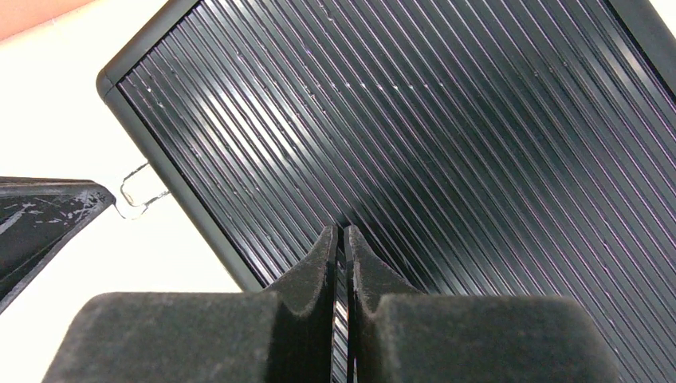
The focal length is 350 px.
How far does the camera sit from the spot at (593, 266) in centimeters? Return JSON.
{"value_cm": 14.9}
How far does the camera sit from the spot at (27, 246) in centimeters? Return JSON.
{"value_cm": 15.1}
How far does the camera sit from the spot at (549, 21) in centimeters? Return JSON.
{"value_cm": 13.6}
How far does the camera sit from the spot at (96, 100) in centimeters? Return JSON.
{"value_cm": 23.3}
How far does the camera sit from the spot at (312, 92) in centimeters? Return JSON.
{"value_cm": 14.8}
